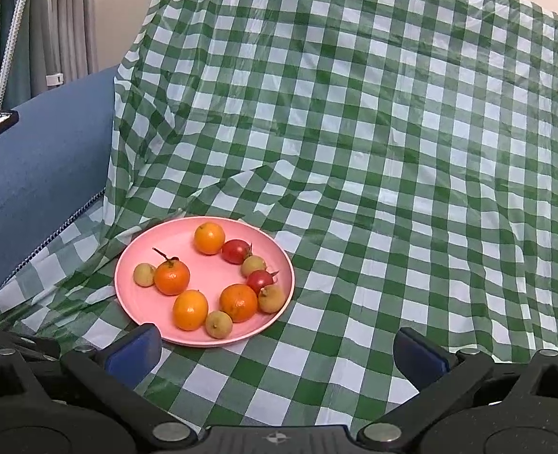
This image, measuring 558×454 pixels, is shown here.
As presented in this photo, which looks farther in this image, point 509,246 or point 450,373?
point 509,246

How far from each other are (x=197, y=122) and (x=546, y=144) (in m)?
0.672

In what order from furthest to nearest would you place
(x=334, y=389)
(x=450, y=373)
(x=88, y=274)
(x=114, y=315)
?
(x=88, y=274) > (x=114, y=315) > (x=334, y=389) > (x=450, y=373)

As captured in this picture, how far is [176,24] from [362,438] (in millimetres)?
731

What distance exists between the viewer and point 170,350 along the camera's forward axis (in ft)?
1.062

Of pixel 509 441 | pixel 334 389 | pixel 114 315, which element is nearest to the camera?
pixel 509 441

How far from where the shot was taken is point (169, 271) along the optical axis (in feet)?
1.198

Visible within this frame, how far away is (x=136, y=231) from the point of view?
1.409 feet

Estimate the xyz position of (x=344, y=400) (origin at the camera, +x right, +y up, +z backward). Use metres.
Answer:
(0.060, -0.157, -0.295)

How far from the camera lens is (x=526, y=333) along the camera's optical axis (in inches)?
14.38

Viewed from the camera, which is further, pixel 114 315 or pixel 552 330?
pixel 552 330

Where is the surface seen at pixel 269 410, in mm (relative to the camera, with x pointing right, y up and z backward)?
(-8, -160, -286)

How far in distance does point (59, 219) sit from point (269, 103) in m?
0.419

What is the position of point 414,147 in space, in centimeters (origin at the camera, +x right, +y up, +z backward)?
(23.9, 14.2, -59.4)

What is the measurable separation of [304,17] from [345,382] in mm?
629

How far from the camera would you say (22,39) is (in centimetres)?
62.5

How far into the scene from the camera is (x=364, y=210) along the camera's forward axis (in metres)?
0.550

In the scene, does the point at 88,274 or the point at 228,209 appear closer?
the point at 88,274

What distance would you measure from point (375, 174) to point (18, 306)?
56.2cm

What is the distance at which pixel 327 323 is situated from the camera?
373 millimetres

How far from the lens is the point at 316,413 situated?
28.3 cm

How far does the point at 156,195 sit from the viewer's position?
1.685 ft

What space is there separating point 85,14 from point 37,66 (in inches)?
10.61
